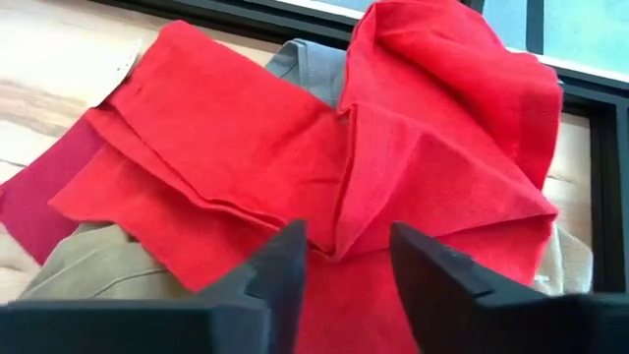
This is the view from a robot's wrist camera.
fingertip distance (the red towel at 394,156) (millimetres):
37
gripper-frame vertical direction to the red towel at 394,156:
up
